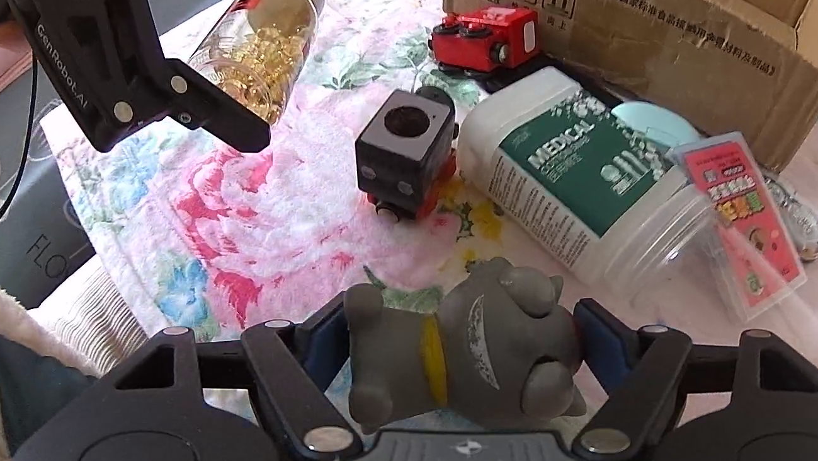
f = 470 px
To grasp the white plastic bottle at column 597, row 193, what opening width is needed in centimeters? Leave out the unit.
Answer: 6.1
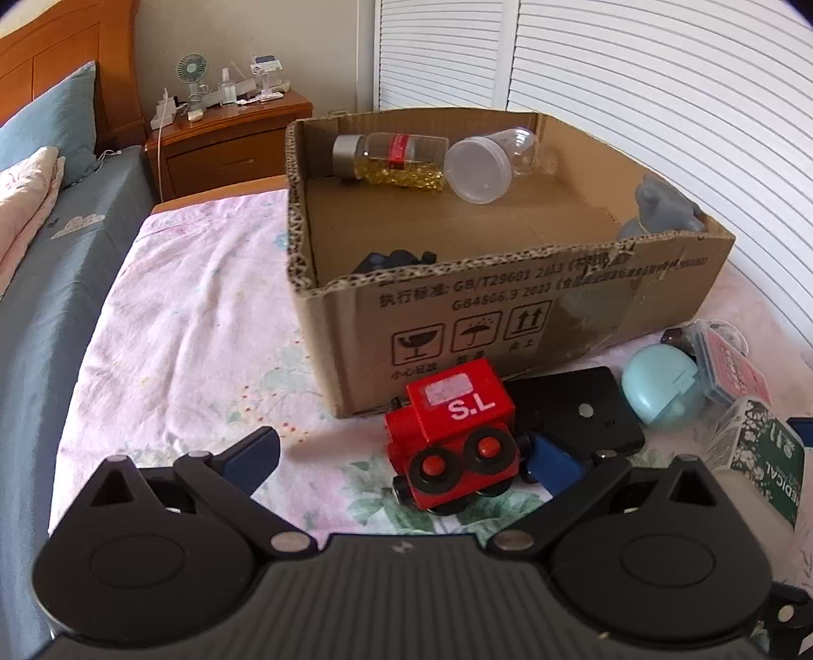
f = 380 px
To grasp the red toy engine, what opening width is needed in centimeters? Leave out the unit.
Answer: 4.9
